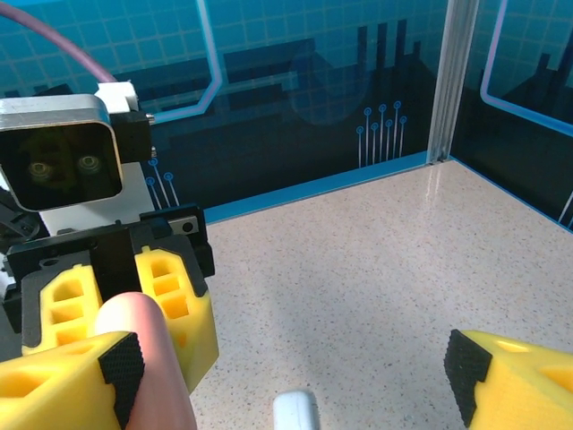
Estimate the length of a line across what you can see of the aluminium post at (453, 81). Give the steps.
Physical size: about 5.7 cm
Edge pixels: (437, 79), (463, 83)
Apparent size = sqrt((463 - 437)^2 + (83 - 79)^2) = 26 px
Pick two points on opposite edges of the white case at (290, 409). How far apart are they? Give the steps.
Physical size: about 5.1 cm
Edge pixels: (273, 409), (318, 409)
Apparent size = 318 - 273 = 45 px
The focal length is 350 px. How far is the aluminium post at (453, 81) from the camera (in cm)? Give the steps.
Depth = focal length * physical size / apparent size = 350 * 5.7 / 26 = 76.7 cm
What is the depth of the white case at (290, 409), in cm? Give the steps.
Depth = focal length * physical size / apparent size = 350 * 5.1 / 45 = 39.7 cm
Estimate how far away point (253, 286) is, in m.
0.567
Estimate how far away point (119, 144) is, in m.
0.159
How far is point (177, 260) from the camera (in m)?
0.158
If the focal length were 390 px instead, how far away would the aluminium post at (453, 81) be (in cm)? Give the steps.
Depth = focal length * physical size / apparent size = 390 * 5.7 / 26 = 85.5 cm
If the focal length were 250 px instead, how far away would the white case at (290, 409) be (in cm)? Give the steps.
Depth = focal length * physical size / apparent size = 250 * 5.1 / 45 = 28.3 cm
